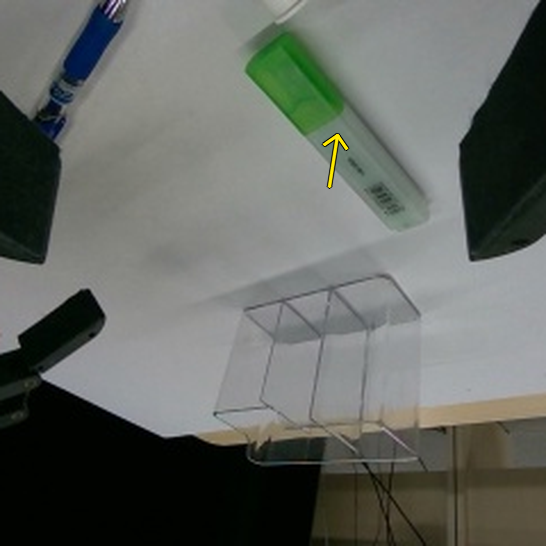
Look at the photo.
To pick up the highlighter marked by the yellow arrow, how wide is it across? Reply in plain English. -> That'd be about 2.5 centimetres.
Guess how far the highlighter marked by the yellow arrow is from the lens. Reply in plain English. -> The depth is 22.4 centimetres.
